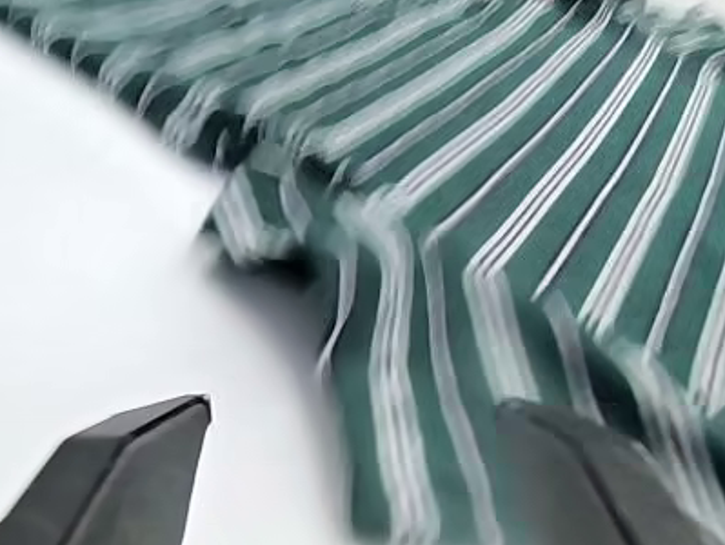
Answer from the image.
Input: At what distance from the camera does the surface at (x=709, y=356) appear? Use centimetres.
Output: 19.1 cm
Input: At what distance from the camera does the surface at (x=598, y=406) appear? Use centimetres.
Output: 16.6 cm
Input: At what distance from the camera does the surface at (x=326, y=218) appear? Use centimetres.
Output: 18.6 cm
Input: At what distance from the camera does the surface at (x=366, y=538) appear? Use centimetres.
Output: 12.7 cm
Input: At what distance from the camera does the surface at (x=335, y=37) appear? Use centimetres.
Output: 31.3 cm
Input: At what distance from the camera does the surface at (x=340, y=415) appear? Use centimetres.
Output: 15.0 cm
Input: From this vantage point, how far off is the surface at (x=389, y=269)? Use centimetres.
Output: 17.9 cm
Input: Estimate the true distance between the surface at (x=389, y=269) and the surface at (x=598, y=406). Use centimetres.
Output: 7.6 cm
